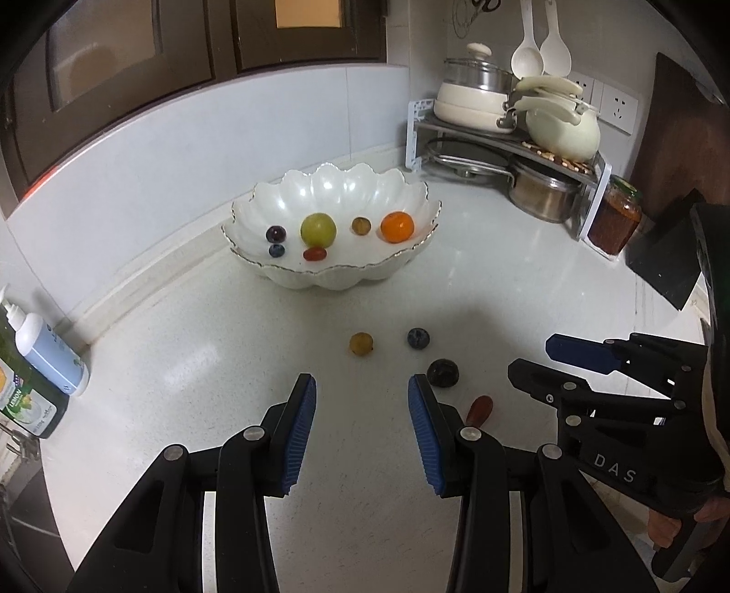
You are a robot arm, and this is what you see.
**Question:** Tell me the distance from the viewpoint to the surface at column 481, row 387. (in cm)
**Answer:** 24.4 centimetres

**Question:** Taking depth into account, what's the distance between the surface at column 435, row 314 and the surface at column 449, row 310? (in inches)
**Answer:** 0.7 inches

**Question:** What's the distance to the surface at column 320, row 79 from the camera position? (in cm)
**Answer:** 34.9 centimetres

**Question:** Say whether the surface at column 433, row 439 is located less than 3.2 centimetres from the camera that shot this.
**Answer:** no

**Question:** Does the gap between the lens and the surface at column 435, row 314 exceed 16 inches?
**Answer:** no

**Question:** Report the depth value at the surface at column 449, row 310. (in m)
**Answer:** 0.307 metres

